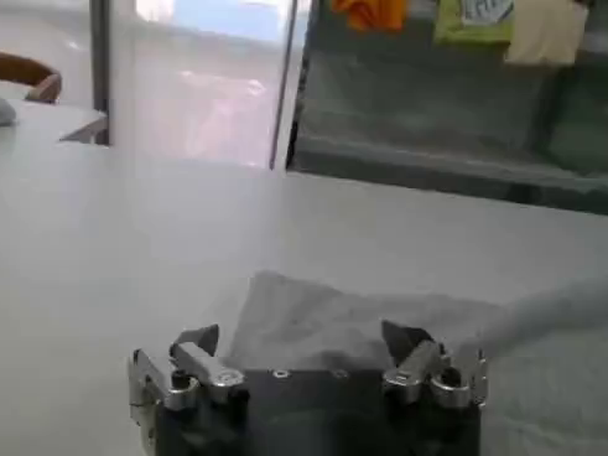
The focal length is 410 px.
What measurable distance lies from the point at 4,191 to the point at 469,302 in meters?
0.423

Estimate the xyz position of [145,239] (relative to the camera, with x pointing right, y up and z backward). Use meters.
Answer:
(-0.132, -0.010, -0.333)

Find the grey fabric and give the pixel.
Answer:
[377, 328]

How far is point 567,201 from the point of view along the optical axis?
1.371m

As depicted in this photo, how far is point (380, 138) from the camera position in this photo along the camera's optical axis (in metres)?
1.233

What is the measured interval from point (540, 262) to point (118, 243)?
419 millimetres

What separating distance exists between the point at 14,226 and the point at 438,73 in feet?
4.673

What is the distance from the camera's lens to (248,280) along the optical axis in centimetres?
30.6

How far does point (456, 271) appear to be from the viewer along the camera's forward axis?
0.385 meters

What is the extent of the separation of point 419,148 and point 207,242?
3.222ft

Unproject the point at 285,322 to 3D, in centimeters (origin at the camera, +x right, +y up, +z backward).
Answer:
(-1.3, -6.2, -26.5)

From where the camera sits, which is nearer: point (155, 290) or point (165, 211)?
point (155, 290)

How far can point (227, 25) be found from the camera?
150.2cm

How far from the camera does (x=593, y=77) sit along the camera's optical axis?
52.37 inches

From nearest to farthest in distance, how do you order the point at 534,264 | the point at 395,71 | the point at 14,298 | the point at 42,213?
the point at 14,298 → the point at 42,213 → the point at 534,264 → the point at 395,71

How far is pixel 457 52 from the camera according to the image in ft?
4.637

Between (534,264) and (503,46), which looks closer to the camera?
(534,264)

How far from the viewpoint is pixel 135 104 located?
1603mm
